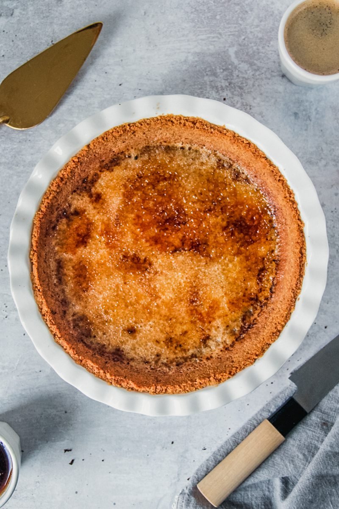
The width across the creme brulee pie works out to 0.243 m.
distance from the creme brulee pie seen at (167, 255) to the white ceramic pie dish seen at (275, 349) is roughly 0.125 m
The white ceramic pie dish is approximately 0.274 m in width.
